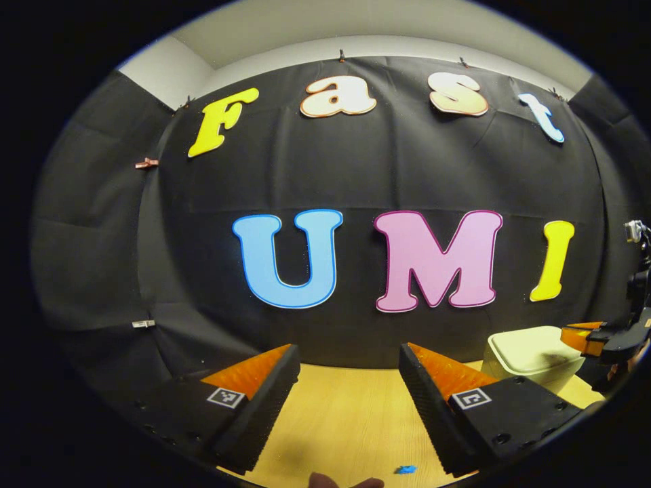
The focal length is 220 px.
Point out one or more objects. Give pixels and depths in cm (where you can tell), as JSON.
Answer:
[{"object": "wooden table", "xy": [346, 413], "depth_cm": 41.7}, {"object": "small blue scrap", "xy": [405, 469]}, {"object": "cream desktop bin", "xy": [532, 358]}]

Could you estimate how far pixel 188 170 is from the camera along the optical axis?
679 millimetres

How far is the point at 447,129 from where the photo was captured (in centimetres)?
47.4

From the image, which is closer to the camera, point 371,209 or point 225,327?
point 371,209

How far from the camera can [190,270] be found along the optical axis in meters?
0.663

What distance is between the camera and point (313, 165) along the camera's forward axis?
57.7 centimetres

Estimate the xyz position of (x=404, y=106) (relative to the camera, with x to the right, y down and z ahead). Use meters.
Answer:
(0.230, -0.488, 0.513)

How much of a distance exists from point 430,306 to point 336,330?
28.6 centimetres

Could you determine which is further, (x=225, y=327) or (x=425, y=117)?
(x=225, y=327)

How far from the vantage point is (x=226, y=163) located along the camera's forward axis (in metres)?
0.638

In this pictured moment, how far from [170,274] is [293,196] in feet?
1.878

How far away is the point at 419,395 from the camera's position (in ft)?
0.252

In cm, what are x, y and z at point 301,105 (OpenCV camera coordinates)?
(-9.4, -52.7, 58.8)

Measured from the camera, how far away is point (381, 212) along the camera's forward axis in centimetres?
53.9

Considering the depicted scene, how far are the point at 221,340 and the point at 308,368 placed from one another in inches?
13.59

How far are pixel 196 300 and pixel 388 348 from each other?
2.205 feet

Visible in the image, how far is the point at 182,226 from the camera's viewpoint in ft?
2.195
